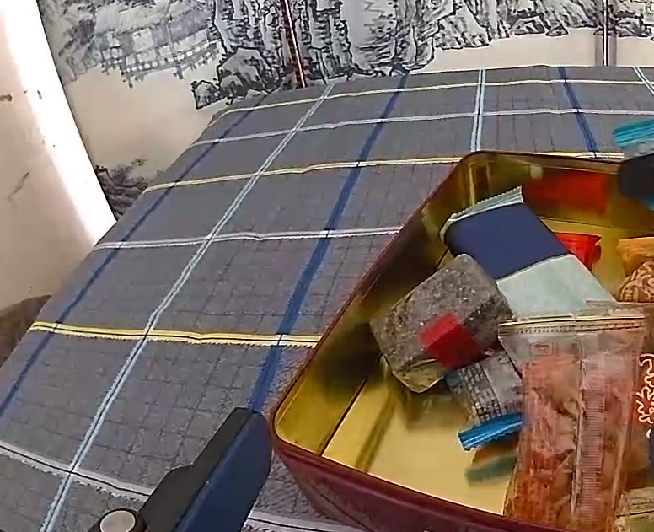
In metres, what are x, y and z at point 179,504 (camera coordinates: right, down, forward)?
(-0.027, 0.040, 0.081)

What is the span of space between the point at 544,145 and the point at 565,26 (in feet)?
1.312

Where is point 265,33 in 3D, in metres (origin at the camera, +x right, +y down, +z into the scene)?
(-0.115, -0.369, 0.777)

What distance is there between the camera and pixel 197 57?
82.1cm

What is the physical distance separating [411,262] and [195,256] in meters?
0.194

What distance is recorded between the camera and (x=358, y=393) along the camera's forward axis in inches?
9.47

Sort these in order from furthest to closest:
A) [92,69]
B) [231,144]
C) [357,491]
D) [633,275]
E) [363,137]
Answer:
[92,69] > [231,144] > [363,137] > [633,275] > [357,491]

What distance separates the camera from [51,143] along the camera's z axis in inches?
38.04

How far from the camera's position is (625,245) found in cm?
23.8

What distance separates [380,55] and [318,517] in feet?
2.360

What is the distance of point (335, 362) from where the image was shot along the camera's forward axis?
0.221 m

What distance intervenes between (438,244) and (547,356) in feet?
0.428

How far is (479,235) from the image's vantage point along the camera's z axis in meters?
0.280

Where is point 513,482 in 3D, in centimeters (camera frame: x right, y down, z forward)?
(6.3, 7.8, 16.5)

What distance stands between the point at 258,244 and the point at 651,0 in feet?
2.259

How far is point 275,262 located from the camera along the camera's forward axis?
0.363 metres

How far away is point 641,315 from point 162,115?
2.909 ft

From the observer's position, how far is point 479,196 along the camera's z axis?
328 millimetres

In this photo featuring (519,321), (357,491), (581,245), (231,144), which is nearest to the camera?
(357,491)

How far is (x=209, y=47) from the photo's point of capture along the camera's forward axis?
80.5 cm

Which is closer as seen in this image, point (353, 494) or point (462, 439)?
point (353, 494)

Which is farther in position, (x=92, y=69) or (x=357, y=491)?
(x=92, y=69)

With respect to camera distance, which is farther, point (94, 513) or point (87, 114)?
point (87, 114)
